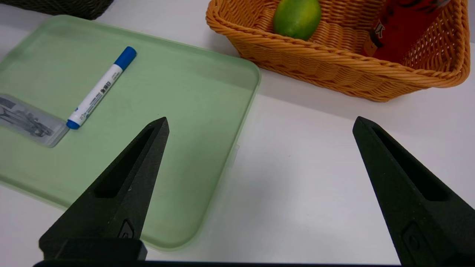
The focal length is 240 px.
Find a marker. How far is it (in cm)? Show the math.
Position in the image: (88, 105)
Edges: (69, 128), (134, 49)
Size in the image = √((134 − 69)² + (128 − 49)²) = 102 px
Actual size ≈ 14.4 cm
Distance = focal length × actual size / size in the image = 240 × 14.4 / 102 = 33.9 cm
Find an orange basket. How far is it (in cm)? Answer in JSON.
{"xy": [320, 60], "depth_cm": 26.5}
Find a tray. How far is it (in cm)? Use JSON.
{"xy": [185, 83], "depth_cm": 34.6}
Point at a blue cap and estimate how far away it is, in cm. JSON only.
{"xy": [123, 62], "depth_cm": 35.1}
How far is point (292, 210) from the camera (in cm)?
26.6
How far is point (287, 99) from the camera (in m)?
0.335
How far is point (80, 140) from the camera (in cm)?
30.8
